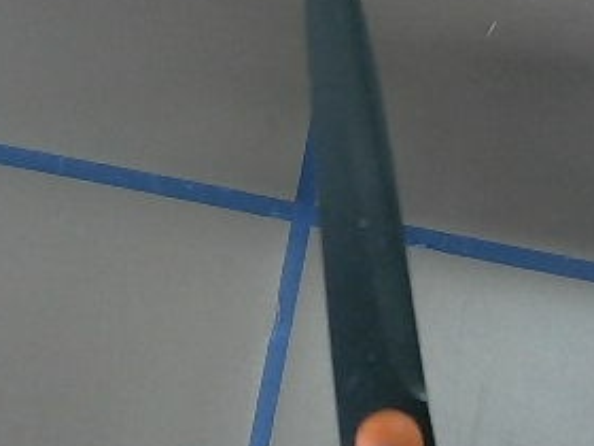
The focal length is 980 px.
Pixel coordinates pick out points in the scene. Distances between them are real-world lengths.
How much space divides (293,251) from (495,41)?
0.465 feet

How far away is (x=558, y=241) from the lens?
480 mm

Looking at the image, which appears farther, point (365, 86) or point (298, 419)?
point (298, 419)

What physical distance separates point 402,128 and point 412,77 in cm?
2.5

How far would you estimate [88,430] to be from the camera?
0.51m

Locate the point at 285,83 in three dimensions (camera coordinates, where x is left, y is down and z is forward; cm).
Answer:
(0.6, -6.8, 47.8)

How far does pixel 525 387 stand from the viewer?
1.609 feet

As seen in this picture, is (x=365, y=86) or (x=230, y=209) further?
(x=230, y=209)

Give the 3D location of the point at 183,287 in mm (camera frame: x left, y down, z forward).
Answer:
(57, 33, 495)

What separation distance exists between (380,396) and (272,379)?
358 millimetres

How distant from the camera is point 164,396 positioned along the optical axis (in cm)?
50.3

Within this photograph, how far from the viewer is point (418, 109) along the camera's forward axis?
47.6cm

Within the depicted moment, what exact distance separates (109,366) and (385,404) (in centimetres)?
37.7

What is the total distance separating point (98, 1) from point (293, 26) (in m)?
0.10

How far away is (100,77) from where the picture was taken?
484 mm

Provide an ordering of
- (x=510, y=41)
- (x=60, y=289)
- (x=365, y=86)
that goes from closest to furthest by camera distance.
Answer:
(x=365, y=86) → (x=510, y=41) → (x=60, y=289)

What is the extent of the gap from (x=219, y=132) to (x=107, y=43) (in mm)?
70

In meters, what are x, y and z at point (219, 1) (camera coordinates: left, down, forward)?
(0.037, -0.107, 0.475)

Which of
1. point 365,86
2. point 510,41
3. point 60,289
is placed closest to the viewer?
point 365,86

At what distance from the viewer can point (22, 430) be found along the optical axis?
51.0 cm

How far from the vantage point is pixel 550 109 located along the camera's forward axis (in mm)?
472

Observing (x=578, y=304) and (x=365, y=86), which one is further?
(x=578, y=304)

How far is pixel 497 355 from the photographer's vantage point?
48.9 centimetres
